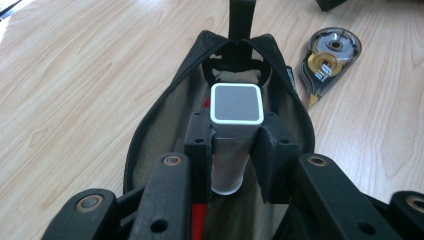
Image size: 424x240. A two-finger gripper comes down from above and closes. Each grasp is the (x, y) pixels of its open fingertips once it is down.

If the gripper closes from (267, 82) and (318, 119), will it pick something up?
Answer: No

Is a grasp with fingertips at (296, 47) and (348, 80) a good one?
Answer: Yes

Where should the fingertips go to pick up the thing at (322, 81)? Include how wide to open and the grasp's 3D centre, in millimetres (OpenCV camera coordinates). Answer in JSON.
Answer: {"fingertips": [[291, 52], [349, 86]], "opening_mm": 66, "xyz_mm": [107, -52, 216]}

